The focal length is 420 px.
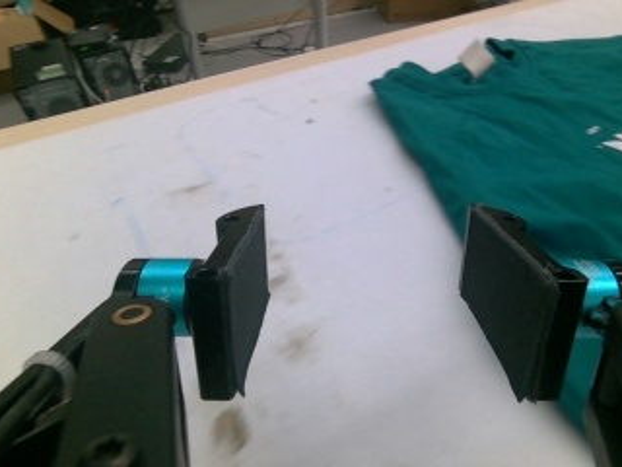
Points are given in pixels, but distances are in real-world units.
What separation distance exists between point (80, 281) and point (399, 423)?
0.560ft

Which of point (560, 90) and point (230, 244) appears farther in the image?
point (560, 90)

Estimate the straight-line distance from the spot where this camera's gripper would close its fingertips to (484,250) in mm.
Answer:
30

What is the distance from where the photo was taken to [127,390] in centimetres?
5.6

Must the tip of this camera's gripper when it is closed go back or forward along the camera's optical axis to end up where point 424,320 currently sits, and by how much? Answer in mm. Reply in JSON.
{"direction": "forward", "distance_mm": 78}

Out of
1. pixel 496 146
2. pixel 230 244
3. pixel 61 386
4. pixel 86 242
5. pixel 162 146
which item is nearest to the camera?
pixel 61 386

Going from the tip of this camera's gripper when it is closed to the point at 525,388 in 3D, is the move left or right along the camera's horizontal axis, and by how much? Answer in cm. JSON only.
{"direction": "right", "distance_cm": 2.7}

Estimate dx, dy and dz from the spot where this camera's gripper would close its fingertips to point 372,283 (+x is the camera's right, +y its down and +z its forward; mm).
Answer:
(15, 18, 96)

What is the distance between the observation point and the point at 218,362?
0.082 m

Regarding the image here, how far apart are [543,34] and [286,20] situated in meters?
2.303

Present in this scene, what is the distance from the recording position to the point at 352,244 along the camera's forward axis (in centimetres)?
22.8

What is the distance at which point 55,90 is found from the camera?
1.251 meters

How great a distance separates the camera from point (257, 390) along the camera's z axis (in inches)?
6.73

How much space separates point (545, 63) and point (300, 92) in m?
0.221

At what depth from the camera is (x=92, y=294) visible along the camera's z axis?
0.213 m

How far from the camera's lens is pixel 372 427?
157mm

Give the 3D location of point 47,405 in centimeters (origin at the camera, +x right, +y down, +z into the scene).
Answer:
(-3.9, 2.6, 6.4)

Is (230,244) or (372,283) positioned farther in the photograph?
(372,283)

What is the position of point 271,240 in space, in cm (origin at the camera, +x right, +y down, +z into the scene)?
(-2.2, 0.4, 23.4)

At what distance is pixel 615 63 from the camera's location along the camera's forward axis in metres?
0.359

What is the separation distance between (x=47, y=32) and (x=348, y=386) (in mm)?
2474

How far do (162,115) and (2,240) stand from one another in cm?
15.2

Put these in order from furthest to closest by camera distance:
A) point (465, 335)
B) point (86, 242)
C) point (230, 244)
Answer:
point (86, 242) → point (465, 335) → point (230, 244)

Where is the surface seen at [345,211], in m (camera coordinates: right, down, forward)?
(0.020, -0.013, 0.248)

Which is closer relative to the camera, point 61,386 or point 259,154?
point 61,386

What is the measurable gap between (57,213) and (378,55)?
314 mm

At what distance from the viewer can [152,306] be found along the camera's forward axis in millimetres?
73
